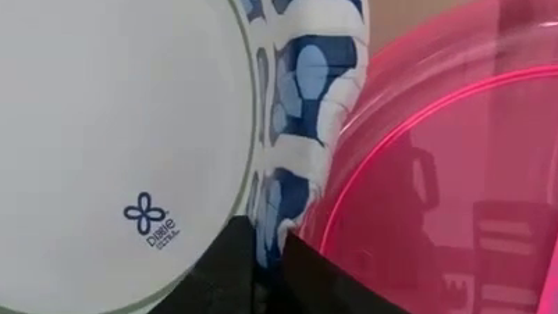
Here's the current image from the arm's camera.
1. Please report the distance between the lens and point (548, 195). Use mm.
121 millimeters
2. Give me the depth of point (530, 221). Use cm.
12.2 centimeters
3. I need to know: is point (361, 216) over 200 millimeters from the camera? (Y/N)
N
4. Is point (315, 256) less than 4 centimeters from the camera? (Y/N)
N
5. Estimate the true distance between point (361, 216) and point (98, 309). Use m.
0.084 meters
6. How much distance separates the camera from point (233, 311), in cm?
6.2 centimeters
